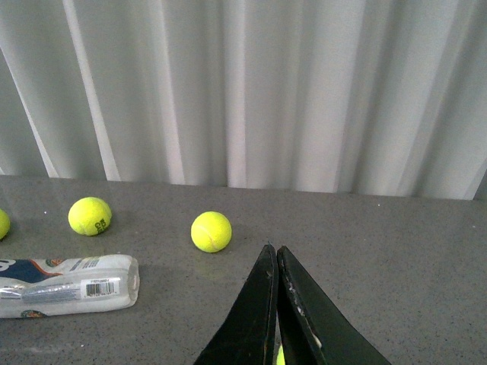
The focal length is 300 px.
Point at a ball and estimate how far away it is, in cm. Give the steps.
Pixel: (210, 228)
Edge pixels: (202, 213), (220, 249)
Apparent span = √((220 - 202)² + (249 - 213)²) = 40 px
Real span ≈ 6.6 cm
Distance = focal length × real span / apparent span = 300 × 6.6 / 40 = 49.5 cm
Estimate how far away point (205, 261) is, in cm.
49.7
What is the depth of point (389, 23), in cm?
53.6
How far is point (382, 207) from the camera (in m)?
0.648
